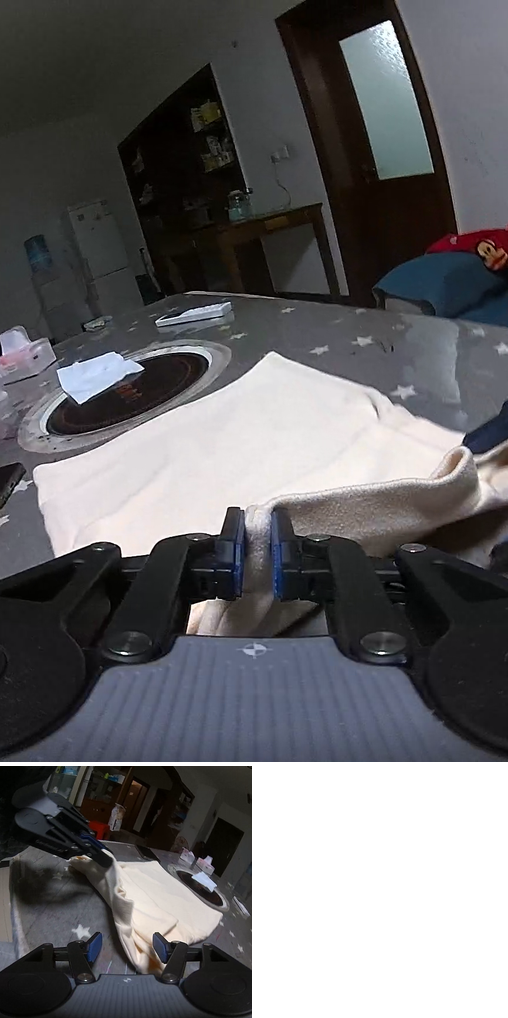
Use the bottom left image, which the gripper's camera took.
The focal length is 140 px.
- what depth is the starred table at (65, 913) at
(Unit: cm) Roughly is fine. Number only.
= 19
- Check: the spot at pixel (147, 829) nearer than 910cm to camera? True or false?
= true
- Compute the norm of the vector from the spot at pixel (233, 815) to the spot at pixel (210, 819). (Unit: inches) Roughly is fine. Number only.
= 39
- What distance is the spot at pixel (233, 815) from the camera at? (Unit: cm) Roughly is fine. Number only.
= 330
